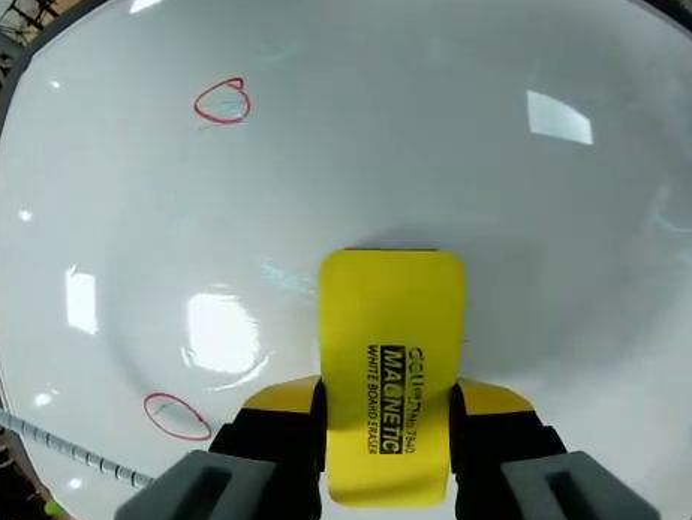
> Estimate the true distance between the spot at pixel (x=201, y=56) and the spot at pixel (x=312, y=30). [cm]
6.6 cm
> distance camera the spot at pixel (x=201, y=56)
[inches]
5.5 in
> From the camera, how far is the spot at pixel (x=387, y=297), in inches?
3.8 in
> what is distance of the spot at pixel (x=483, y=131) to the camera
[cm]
12.2 cm
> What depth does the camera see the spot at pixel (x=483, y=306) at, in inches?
4.8 in
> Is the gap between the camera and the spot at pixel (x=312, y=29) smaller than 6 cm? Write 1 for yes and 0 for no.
0
